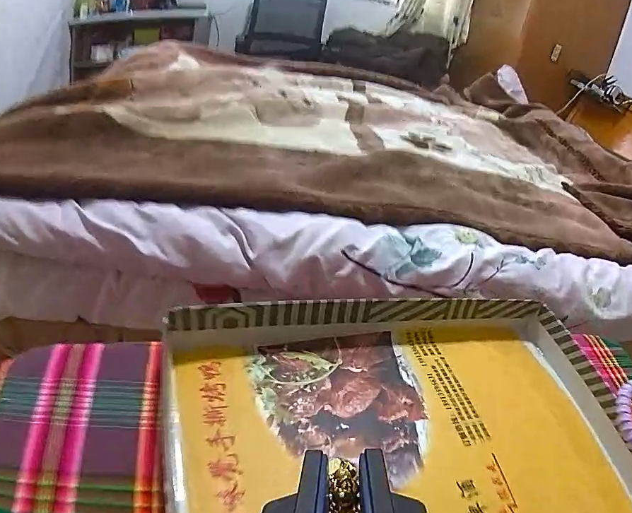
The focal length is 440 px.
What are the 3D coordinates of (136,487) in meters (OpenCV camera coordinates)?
(-0.103, 0.123, 0.202)

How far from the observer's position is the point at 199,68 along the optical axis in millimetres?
1056

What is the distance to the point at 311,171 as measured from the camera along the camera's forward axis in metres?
0.721

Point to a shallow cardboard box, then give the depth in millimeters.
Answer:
[352, 313], 321 millimeters

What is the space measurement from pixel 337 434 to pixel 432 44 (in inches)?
99.80

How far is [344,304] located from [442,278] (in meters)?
0.297

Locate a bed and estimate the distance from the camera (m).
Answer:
(281, 172), 0.697 m

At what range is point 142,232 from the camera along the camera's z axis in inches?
20.47

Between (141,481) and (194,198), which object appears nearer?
(141,481)

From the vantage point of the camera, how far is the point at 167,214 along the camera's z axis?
1.768 feet

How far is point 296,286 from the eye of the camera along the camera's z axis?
1.804ft

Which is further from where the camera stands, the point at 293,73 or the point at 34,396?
the point at 293,73

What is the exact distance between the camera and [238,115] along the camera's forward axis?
0.877 m

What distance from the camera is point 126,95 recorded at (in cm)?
85.4

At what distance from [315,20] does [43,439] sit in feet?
8.581

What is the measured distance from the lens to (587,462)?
0.255 meters

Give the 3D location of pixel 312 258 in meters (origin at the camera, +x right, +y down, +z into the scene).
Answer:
(-0.005, 0.002, 0.547)

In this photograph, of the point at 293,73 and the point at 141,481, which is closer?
the point at 141,481

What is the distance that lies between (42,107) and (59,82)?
1.618 metres

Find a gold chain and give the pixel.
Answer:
(345,491)
